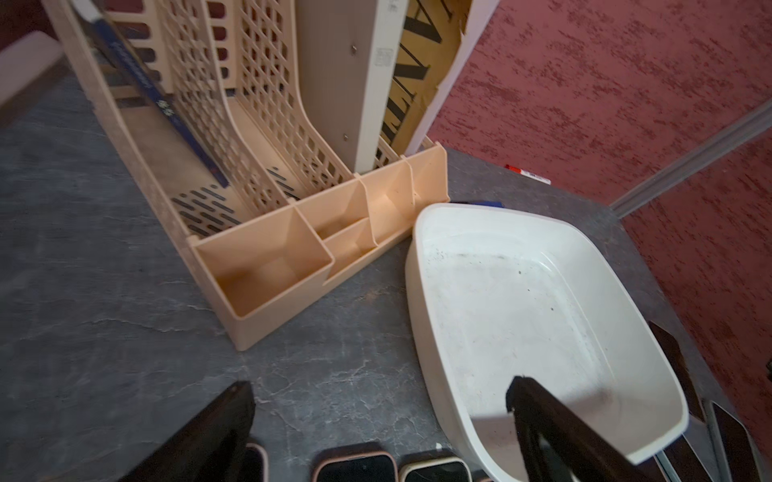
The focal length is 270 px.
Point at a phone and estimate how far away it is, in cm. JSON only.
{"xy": [374, 466], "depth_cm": 23.6}
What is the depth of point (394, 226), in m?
0.363
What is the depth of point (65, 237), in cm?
24.3
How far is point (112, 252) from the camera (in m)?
0.251
